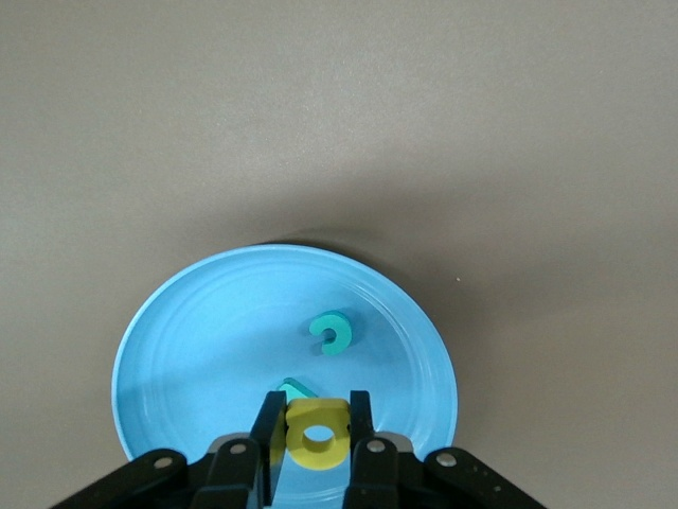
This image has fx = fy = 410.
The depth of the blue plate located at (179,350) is 24 centimetres.
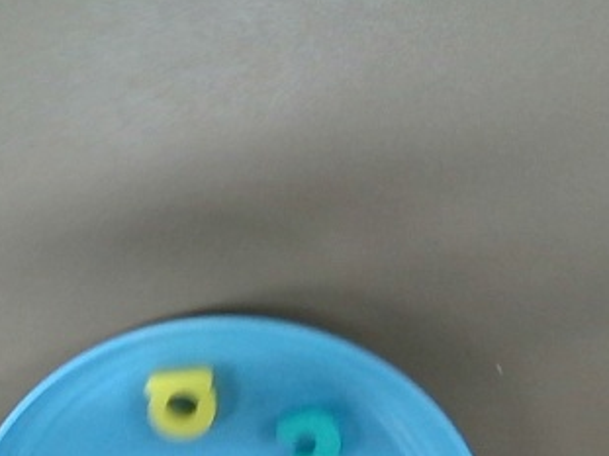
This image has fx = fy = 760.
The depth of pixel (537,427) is 29 centimetres.
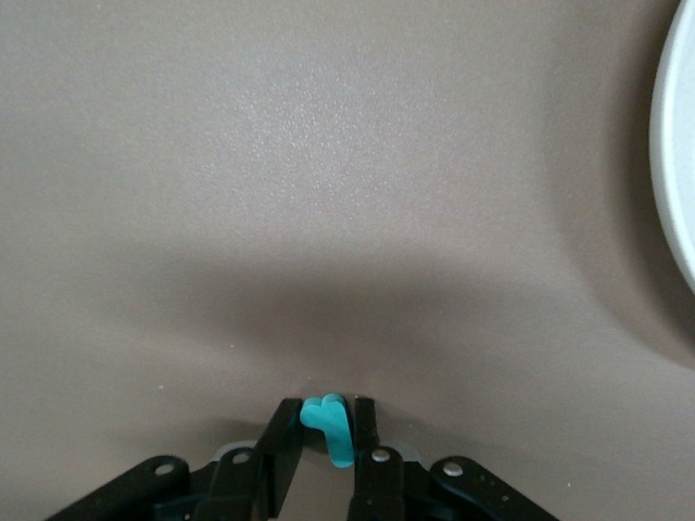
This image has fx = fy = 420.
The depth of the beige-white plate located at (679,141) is 13 centimetres.
